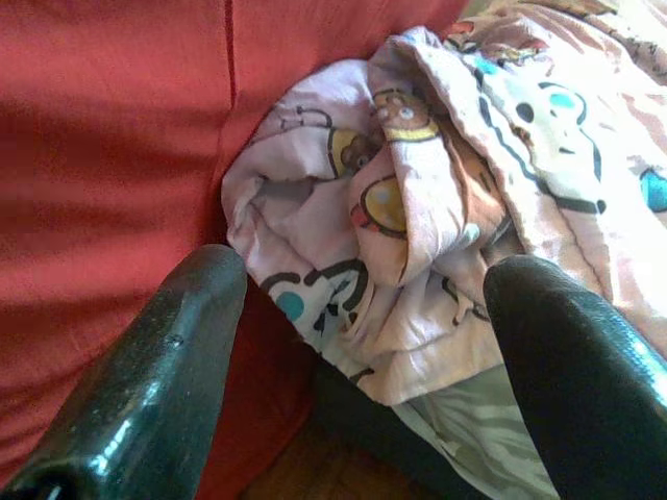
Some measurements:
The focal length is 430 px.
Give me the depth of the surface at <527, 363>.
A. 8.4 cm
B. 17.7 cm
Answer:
A
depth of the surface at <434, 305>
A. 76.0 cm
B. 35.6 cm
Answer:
B
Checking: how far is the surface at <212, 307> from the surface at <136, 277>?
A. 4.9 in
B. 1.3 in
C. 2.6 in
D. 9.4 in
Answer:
D
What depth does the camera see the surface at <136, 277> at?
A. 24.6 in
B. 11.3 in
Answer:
B
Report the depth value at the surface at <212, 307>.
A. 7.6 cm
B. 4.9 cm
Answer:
A
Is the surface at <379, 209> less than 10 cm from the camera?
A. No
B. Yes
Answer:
A
